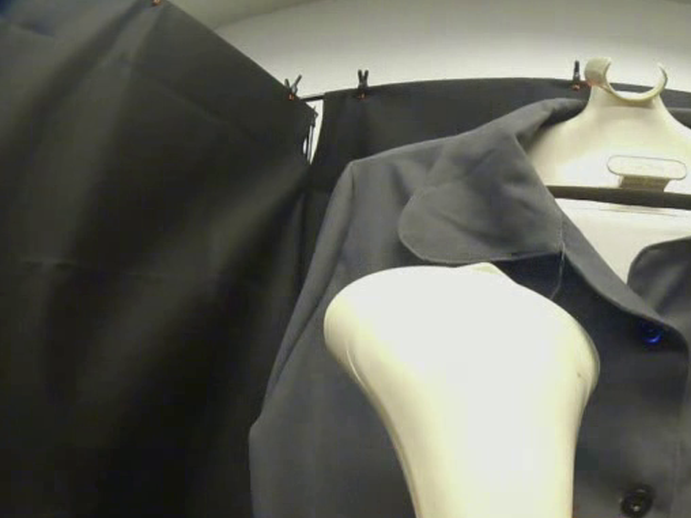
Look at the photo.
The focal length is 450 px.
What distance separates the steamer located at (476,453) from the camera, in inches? The camera is 3.9 in from the steamer located at (476,453).
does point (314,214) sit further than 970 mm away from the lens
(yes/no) yes
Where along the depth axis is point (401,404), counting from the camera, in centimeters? Looks like 11.8 cm.
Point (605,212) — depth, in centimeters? 23.7 cm.
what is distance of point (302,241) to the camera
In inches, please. I'd say 51.9 in.
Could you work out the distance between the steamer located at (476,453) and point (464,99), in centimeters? Roughly 129.1 cm in a straight line.
